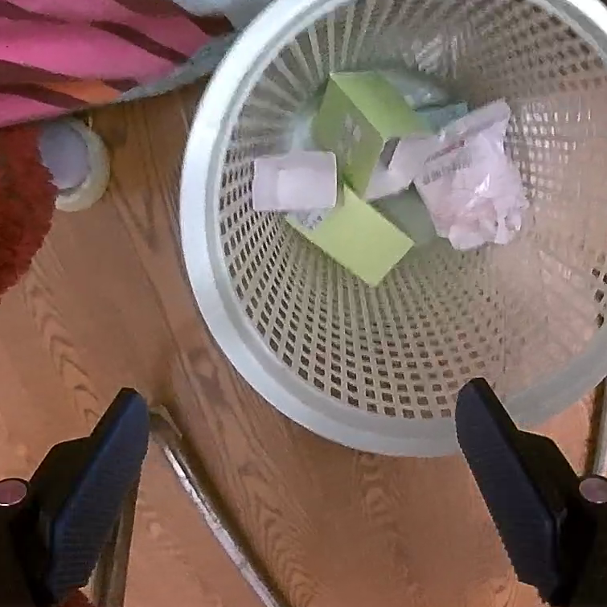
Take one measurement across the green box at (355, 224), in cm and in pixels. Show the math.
Physical size ≈ 4.7 cm
Edges: (329, 256), (371, 206)
Size in pixels = √((371 − 329)² + (256 − 206)²) = 65 px
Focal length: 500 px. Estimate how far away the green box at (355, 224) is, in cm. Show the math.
Depth = focal length × physical size / size in pixels = 500 × 4.7 / 65 = 36.2 cm
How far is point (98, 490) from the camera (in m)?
0.082
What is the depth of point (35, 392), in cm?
49.5
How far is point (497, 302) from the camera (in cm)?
32.5
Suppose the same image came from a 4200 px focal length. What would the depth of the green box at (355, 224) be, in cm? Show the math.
Depth = focal length × physical size / size in pixels = 4200 × 4.7 / 65 = 303.7 cm
